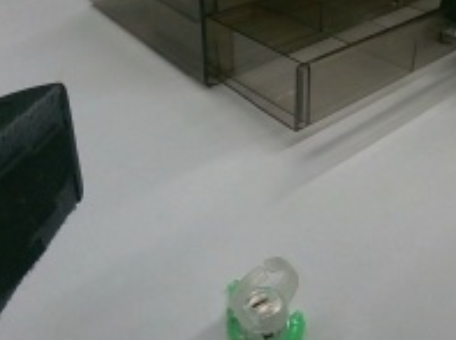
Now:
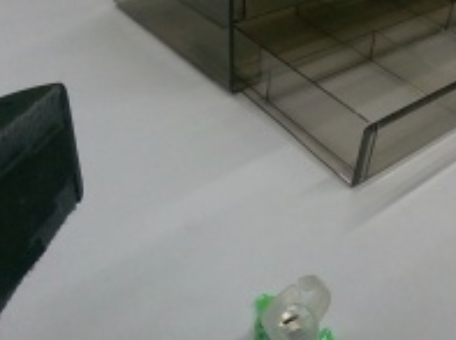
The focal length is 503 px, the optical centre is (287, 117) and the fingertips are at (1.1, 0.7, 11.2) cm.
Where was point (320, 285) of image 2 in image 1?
[287, 267]
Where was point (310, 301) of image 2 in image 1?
[277, 283]
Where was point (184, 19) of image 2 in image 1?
[158, 16]
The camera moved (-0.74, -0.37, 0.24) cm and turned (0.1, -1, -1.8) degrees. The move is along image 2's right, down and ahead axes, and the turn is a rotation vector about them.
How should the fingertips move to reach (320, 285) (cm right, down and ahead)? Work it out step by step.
Match in image 1: (287, 267)
Lens distortion: small
Without the rotation = (287, 267) rotated by (-0.1, 1, 1.8) degrees = (291, 268)
Disparity in x = 291 - 320 = -29 px
Pixels from centre = 291 - 287 = 4 px
Depth = (focal length × move right - pixels from centre × move ahead) / disparity = (503 × (-0.74) - 4 × 0.24) / (-29) = (-372.22 - 0.96) / (-29) = -373.18 / (-29) = 12.9 cm
Right of the camera = (x - centre x) × depth / focal length = (320 - 287) × 12.9 / 503 = 0.8 cm
Down from the camera = (y - centre y) × depth / focal length = (285 - 117) × 12.9 / 503 = 4.3 cm
From the fingertips = (right, down, depth) - fingertips = (0.8, 4.3, 12.9) - (1.1, 0.7, 11.2) = (-0.3, 3.6, 1.7) cm
Would the fingertips close on that exact spot? no
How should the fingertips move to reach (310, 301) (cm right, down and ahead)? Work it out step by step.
Match in image 1: (277, 283)
Lens distortion: small
Without the rotation = (277, 283) rotated by (-0.1, 1, 1.8) degrees = (281, 284)
Disparity in x = 281 - 310 = -29 px
Pixels from centre = 281 - 287 = -6 px
Depth = (focal length × move right - pixels from centre × move ahead) / disparity = (503 × (-0.74) - (-6) × 0.24) / (-29) = (-372.22 - (-1.44)) / (-29) = -370.78 / (-29) = 12.8 cm
Right of the camera = (x - centre x) × depth / focal length = (310 - 287) × 12.8 / 503 = 0.6 cm
Down from the camera = (y - centre y) × depth / focal length = (301 - 117) × 12.8 / 503 = 4.7 cm
From the fingertips = (right, down, depth) - fingertips = (0.6, 4.7, 12.8) - (1.1, 0.7, 11.2) = (-0.5, 4.0, 1.6) cm
Would the fingertips close on that exact spot? no
